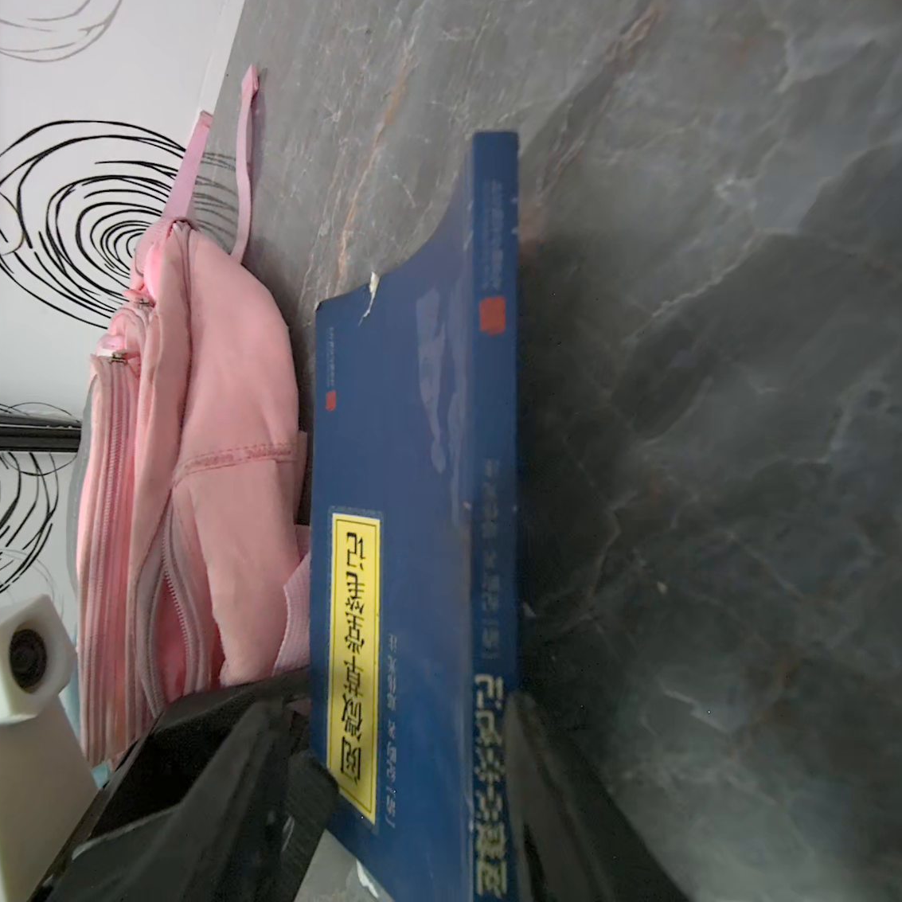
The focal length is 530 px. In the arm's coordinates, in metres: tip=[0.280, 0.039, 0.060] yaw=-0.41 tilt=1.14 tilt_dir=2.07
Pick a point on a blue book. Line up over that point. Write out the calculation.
Blue book: at (416, 601)
Where the gripper would land: (468, 704)
Gap right in the picture ≈ -0.029 m
Gap up in the picture ≈ 0.014 m
Picture right, in the arm's axes = (cos(yaw), sin(yaw)) = (cos(-0.41), sin(-0.41)) = (0.917, -0.399)
Picture up, in the arm's axes = (-sin(yaw), cos(yaw)) = (0.399, 0.917)
Move = gap right * picture right + gap up * picture up = -0.029 * (0.917, -0.399) + 0.014 * (0.399, 0.917) = (-0.021, 0.024) m
Goal = tip + move = (0.280, 0.039) + (-0.021, 0.024) = (0.259, 0.063) m
Distance to move = sqrt((-0.021)^2 + 0.024^2) = 0.032 m
Lined up before the move (within 0.02 m)? 0.032 >= 0.02, so no
